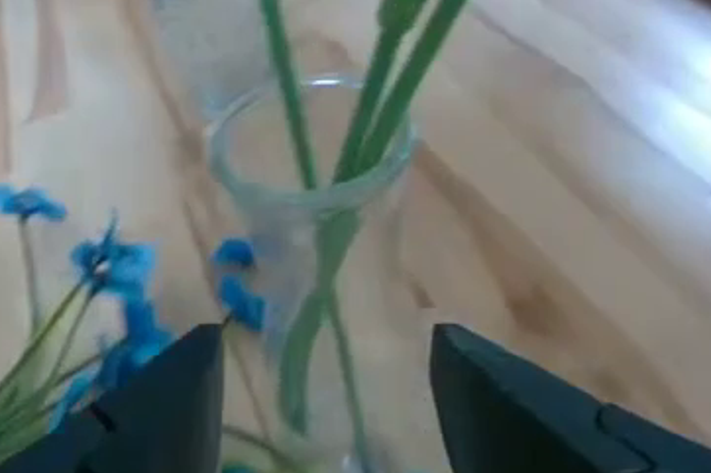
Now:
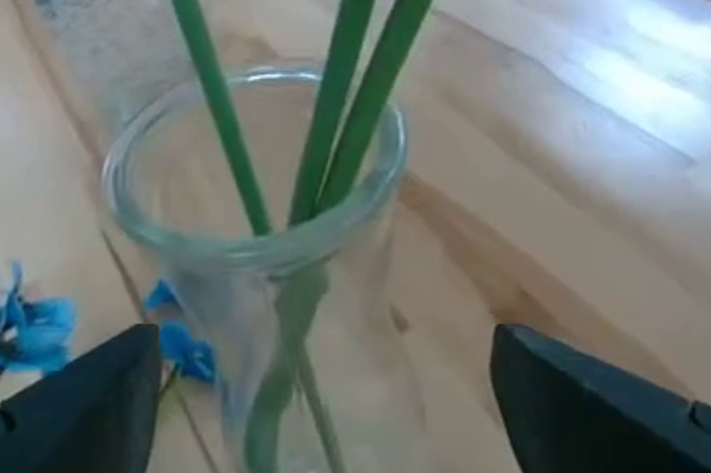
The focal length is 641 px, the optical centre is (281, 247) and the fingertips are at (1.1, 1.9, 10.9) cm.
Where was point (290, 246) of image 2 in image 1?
[330, 198]
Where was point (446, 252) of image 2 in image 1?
[474, 246]
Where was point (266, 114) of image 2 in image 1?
[325, 109]
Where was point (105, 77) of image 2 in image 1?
[197, 63]
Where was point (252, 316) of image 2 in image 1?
[298, 251]
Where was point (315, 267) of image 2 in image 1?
[347, 215]
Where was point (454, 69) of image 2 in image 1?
[509, 85]
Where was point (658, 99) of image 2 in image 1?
[695, 130]
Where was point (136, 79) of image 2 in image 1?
[224, 67]
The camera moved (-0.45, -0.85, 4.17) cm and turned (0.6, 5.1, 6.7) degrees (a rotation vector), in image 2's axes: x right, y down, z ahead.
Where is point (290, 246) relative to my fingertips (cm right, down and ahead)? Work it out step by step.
Same point in image 1: (330, 198)
Lens distortion: small
Without the rotation = (330, 198) rotated by (-0.6, -5.1, -6.7) degrees = (267, 203)
Shift in y = 203 - 246 = -43 px
Pixels from centre = 203 - 247 = -44 px
Depth = (focal length · move down - pixels from centre · move ahead) / shift = (641 · (-0.85) - (-44) · 4.17) / (-43) = (-544.85 - (-183.48)) / (-43) = -361.37 / (-43) = 8.4 cm
Right of the camera = (x - centre x) · depth / focal length = (290 - 281) · 8.4 / 641 = 0.1 cm
Down from the camera = (y - centre y) · depth / focal length = (246 - 247) · 8.4 / 641 = 0.0 cm
From the fingertips = (right, down, depth) - fingertips = (0.1, 0.0, 8.4) - (1.1, 1.9, 10.9) = (-1.0, -1.9, -2.5) cm
If I closed now, would that point be between the fingertips? no
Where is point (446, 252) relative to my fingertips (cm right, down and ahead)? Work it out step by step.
Same point in image 1: (474, 246)
Lens distortion: small
Without the rotation = (474, 246) rotated by (-0.6, -5.1, -6.7) degrees = (412, 234)
Shift in x = 412 - 446 = -34 px
Pixels from centre = 412 - 281 = 131 px
Depth = (focal length · move right - pixels from centre · move ahead) / shift = (641 · (-0.45) - 131 · 4.17) / (-34) = (-288.45 - 546.27) / (-34) = -834.72 / (-34) = 24.6 cm
Right of the camera = (x - centre x) · depth / focal length = (446 - 281) · 24.6 / 641 = 6.3 cm
Down from the camera = (y - centre y) · depth / focal length = (252 - 247) · 24.6 / 641 = 0.2 cm
From the fingertips = (right, down, depth) - fingertips = (6.3, 0.2, 24.6) - (1.1, 1.9, 10.9) = (5.2, -1.7, 13.7) cm
If I closed now, would that point be between the fingertips? no
